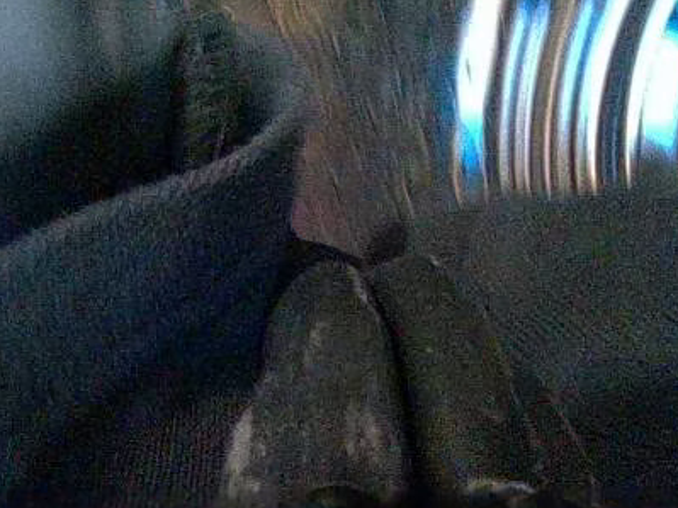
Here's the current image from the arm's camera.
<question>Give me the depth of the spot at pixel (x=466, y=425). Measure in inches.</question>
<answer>Its depth is about 2.4in.</answer>
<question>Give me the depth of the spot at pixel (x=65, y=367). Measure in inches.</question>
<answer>Its depth is about 2.6in.</answer>
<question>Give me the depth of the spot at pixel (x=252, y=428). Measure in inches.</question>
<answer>Its depth is about 2.5in.</answer>
